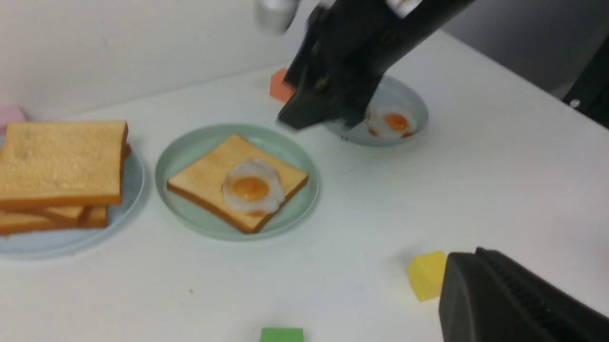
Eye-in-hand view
- Find the true width of the plate at (x=197, y=143). Use centimetres. Number only.
= 19.1
- Find the distance between the yellow cube at (x=428, y=265) and the camera. Use centimetres. Number only.
= 43.0
- What's the depth of the plate at (x=197, y=143) in this frame, in centimetres? Number only.
= 54.3
